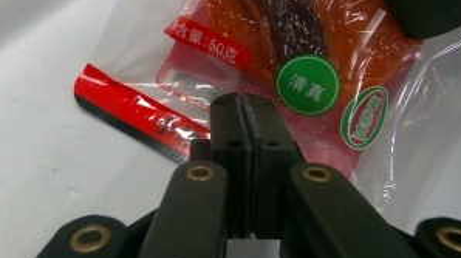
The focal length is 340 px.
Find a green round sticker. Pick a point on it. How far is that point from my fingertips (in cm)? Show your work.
Where the fingertips would meet: at (246, 137), depth ≈ 11.2 cm
Green round sticker: at (308, 79), depth ≈ 9.6 cm
Ahead = object depth − fingertip depth = 9.6 − 11.2 = -1.6 cm
Right of the fingertips ≈ 1.7 cm
Down from the fingertips ≈ -1.7 cm
Total distance = √(ahead² + right² + down²) = √((-1.6)² + 1.7² + (-1.7)²) = 2.9 cm
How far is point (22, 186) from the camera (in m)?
0.104
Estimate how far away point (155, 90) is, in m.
0.106
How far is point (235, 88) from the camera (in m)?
0.105
